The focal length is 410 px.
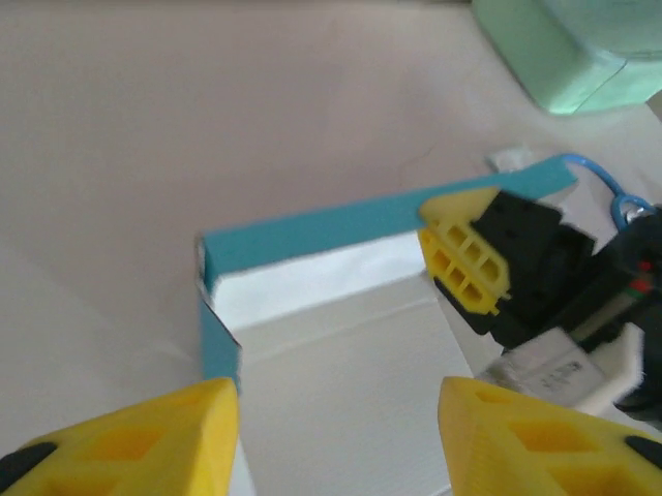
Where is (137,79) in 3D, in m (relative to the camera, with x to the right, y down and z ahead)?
(-0.175, -0.151, 0.362)

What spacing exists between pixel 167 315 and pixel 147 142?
151 mm

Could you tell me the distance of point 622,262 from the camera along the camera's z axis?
0.492 feet

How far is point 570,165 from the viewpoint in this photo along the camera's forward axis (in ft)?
1.590

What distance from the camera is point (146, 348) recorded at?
0.891ft

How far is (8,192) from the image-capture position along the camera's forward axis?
28.9 cm

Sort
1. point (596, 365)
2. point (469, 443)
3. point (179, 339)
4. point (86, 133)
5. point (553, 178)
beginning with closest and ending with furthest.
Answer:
point (469, 443), point (596, 365), point (553, 178), point (179, 339), point (86, 133)

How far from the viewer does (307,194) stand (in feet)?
1.183

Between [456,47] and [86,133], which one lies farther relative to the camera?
[456,47]

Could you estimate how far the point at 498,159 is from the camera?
44.6 centimetres

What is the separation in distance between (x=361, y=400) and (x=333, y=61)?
1.148 feet

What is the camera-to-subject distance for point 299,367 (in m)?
0.295

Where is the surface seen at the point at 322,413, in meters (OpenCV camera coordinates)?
(-0.007, 0.117, 0.286)

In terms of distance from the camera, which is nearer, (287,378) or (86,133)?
(287,378)

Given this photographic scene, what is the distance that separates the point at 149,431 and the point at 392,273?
27.1 cm

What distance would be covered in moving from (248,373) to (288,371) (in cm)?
2.8

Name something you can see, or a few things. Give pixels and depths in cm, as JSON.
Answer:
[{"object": "white floor", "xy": [341, 351], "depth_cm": 30.9}, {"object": "blue wall", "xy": [383, 217], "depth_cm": 20.8}]

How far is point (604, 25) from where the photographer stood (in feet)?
1.551
